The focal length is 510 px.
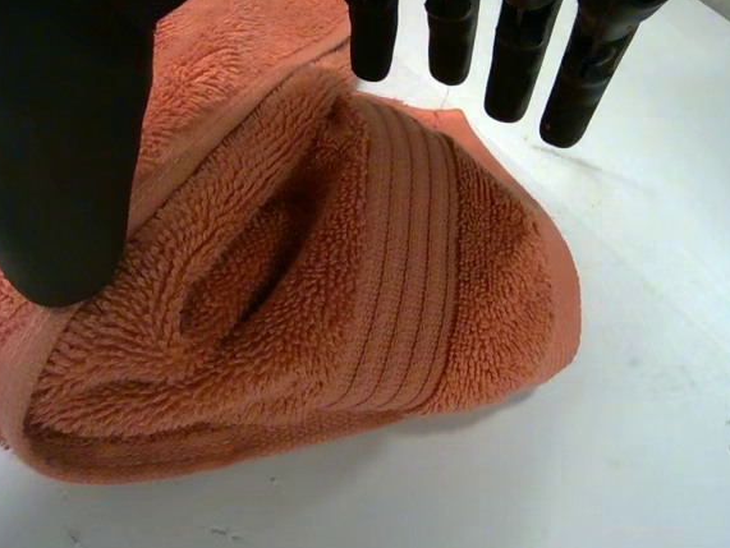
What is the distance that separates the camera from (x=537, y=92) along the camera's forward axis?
0.30 metres

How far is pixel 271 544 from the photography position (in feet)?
0.41

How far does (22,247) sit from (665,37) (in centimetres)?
53.8

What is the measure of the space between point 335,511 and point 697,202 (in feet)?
0.90

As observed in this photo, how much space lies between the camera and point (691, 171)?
31.0cm

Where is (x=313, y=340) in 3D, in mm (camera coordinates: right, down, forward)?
(-12, 15, 117)

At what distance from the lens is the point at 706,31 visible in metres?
0.52

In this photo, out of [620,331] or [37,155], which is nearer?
[37,155]

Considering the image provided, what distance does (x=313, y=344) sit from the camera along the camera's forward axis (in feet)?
0.39

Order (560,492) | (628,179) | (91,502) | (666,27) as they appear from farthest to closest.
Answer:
1. (666,27)
2. (628,179)
3. (560,492)
4. (91,502)

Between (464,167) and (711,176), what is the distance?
0.26 metres

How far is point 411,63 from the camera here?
27.0 centimetres

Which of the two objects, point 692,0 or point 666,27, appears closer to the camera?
point 666,27

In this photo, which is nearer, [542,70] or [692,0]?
[542,70]

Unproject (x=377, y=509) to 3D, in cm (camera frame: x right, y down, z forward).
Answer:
(0.3, 6.3, 13.7)

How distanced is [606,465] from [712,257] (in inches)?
6.14

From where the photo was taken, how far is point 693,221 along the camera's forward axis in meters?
0.28

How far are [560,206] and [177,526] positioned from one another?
0.21m

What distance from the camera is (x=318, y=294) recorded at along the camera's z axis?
0.392 feet

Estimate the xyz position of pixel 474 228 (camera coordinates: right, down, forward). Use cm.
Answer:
(2.9, -1.2, 13.4)

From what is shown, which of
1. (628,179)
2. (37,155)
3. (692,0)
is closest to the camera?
(37,155)

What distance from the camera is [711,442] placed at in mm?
189

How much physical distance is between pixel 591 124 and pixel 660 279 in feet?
0.37
